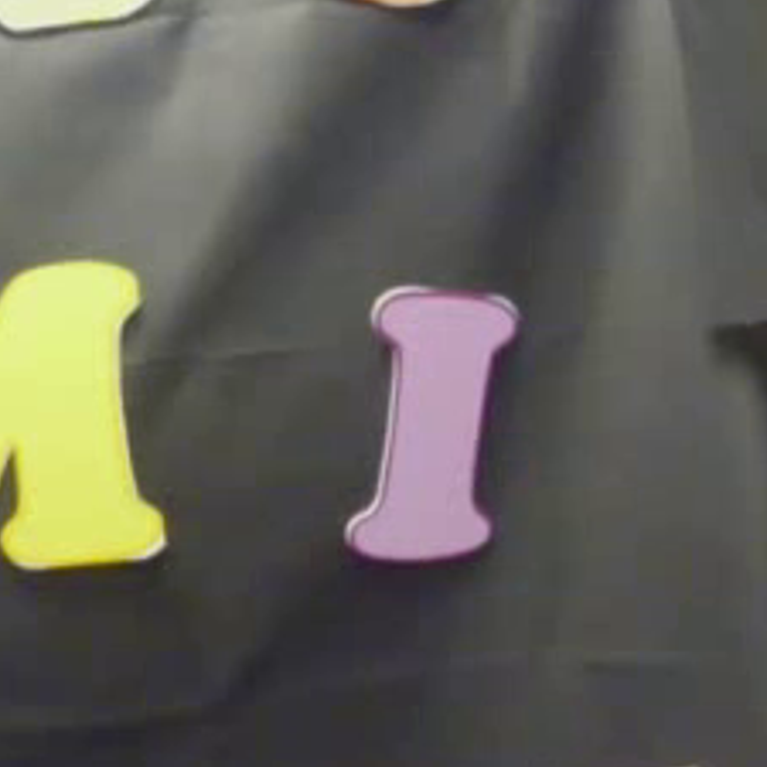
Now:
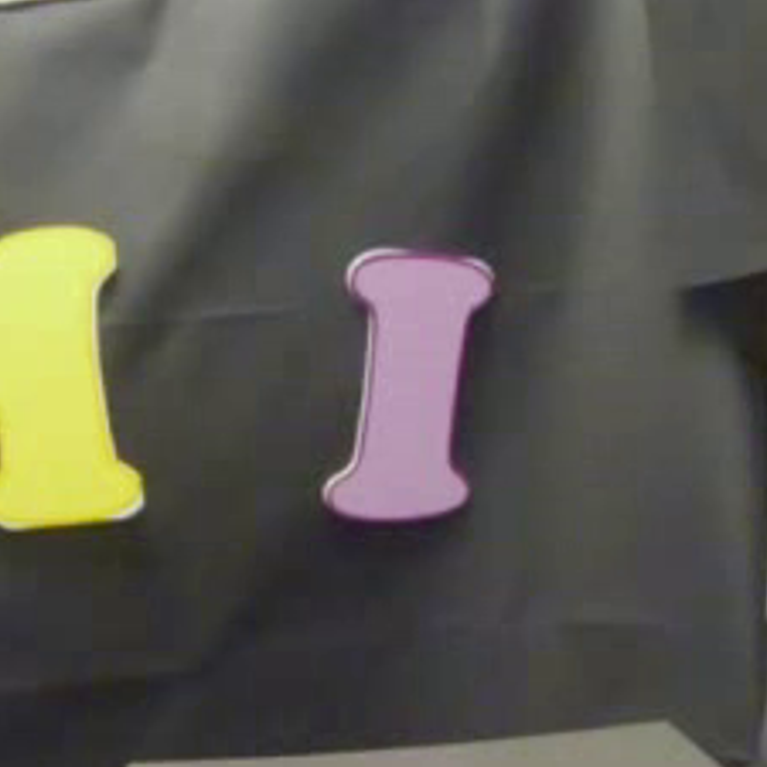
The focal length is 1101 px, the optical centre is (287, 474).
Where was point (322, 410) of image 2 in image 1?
[345, 450]
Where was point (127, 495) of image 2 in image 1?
[147, 535]
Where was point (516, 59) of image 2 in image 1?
[543, 95]
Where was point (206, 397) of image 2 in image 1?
[228, 436]
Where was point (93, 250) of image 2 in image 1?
[115, 285]
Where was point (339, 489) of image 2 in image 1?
[361, 529]
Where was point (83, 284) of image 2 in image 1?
[105, 320]
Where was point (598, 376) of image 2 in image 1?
[625, 418]
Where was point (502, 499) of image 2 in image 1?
[526, 540]
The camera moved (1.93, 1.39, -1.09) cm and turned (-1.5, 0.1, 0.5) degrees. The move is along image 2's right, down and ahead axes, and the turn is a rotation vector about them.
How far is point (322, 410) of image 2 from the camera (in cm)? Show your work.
Match in image 1: (345, 450)
Lens distortion: too large to triangulate
Depth by eye ≈ 101.1 cm
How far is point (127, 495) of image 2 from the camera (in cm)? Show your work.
Match in image 1: (147, 535)
Lens distortion: too large to triangulate
Depth by eye ≈ 100.2 cm
